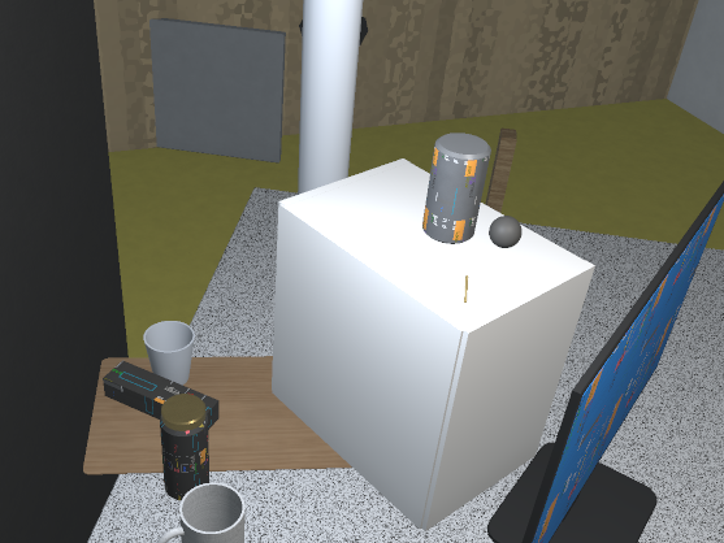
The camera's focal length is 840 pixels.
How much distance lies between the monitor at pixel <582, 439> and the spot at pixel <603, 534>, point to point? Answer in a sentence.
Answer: I'd say 31.9 cm.
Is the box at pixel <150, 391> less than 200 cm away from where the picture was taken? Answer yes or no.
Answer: Yes
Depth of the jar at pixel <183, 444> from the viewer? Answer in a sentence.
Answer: The depth is 102.2 cm.
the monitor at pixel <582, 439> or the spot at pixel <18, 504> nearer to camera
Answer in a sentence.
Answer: It looks like the monitor at pixel <582, 439> is nearer.
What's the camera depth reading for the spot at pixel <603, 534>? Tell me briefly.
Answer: 110.5 cm, roughly.
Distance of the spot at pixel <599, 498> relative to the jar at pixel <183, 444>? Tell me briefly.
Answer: Estimated: 57.1 cm.
